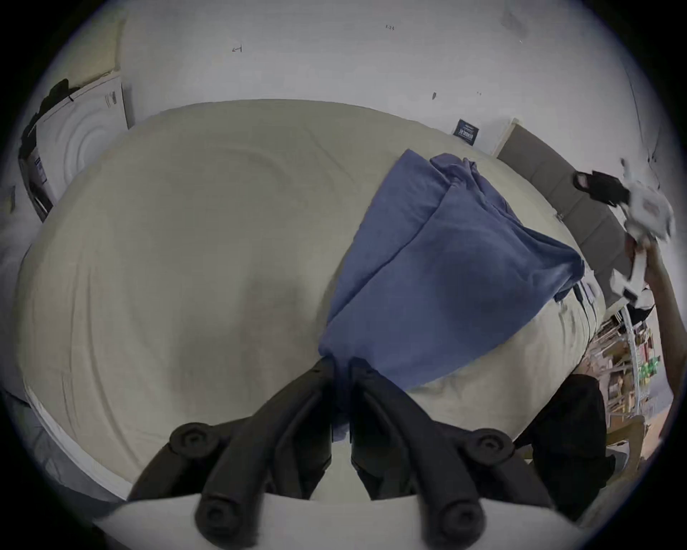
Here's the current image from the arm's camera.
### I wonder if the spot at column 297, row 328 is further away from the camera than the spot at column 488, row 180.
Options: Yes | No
No

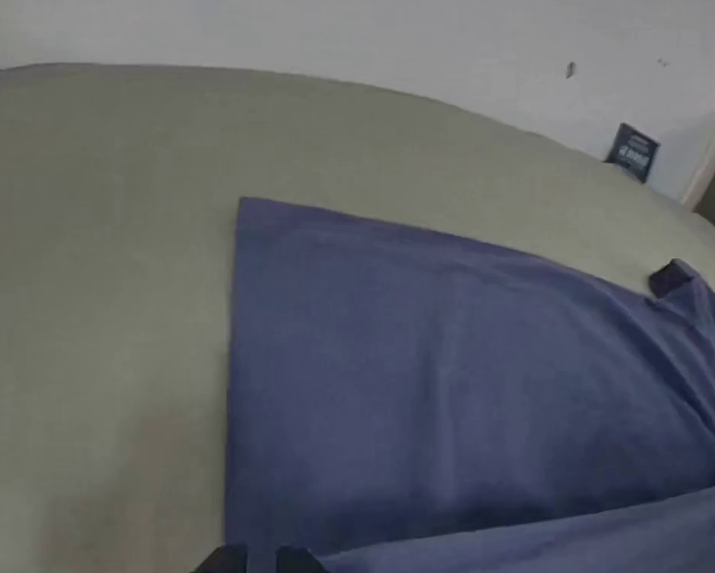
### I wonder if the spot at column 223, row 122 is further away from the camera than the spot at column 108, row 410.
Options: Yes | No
Yes

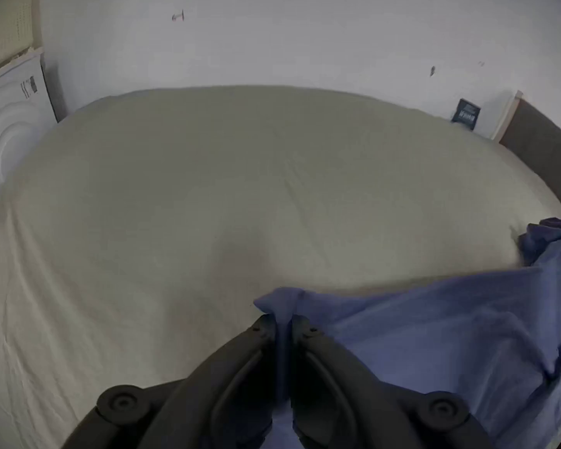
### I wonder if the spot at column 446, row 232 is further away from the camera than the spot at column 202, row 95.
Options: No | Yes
No

